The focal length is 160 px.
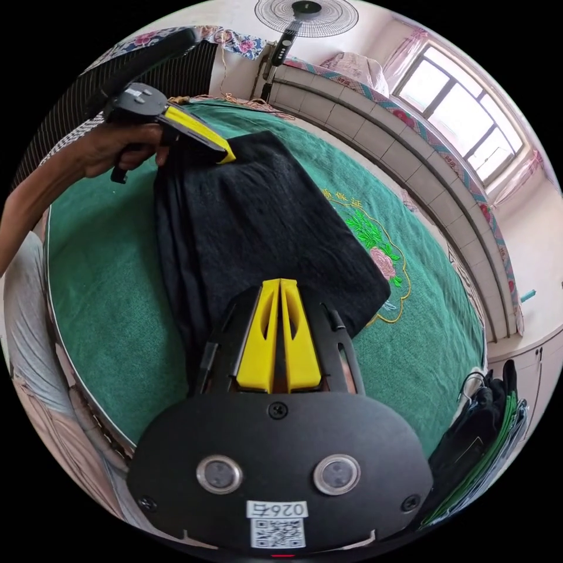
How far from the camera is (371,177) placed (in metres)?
0.386

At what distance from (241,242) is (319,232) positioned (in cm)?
10.3

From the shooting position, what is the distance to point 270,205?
0.645ft

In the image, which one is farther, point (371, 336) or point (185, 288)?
point (371, 336)

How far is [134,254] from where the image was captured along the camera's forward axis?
155 millimetres

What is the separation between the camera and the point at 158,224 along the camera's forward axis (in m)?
0.162

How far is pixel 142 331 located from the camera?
0.437 feet

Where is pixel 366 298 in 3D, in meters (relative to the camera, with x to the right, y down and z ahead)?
(0.114, 0.016, 0.198)

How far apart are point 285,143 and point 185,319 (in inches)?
19.36

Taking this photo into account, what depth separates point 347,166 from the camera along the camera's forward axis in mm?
369

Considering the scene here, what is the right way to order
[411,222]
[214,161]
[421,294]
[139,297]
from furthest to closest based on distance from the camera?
[411,222]
[421,294]
[214,161]
[139,297]

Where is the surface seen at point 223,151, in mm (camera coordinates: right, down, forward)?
(-76, -183, 172)

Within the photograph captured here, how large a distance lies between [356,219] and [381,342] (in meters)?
0.233

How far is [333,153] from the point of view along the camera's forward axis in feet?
1.255

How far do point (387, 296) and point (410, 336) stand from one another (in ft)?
0.342

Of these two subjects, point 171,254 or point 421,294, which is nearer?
point 171,254

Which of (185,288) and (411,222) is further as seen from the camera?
(411,222)

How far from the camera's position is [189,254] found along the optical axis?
0.537ft

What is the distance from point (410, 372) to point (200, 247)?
1.181 feet

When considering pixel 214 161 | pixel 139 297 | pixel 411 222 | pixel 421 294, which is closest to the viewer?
pixel 139 297

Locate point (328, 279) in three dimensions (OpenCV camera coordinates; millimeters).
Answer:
(60, -8, 197)

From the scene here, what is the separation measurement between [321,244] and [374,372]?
0.631 feet

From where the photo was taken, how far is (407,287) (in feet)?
0.878
